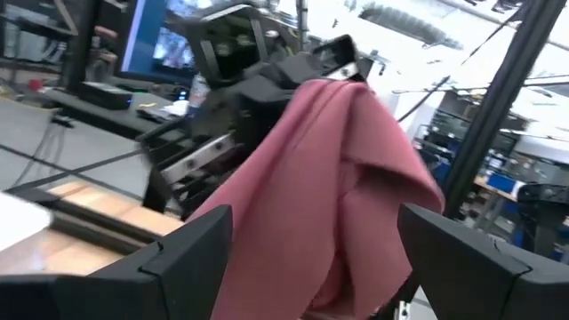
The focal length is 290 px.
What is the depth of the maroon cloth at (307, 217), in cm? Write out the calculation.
Actual span ≈ 9.1 cm
Edges: (243, 164), (396, 291)
Span in pixels = √((396 − 243)² + (291 − 164)²) = 199 px
Distance = focal length × actual span ÷ span in pixels = 290 × 9.1 ÷ 199 = 13.3 cm
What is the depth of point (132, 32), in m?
0.73
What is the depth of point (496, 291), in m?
0.06
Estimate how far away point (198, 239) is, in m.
0.08
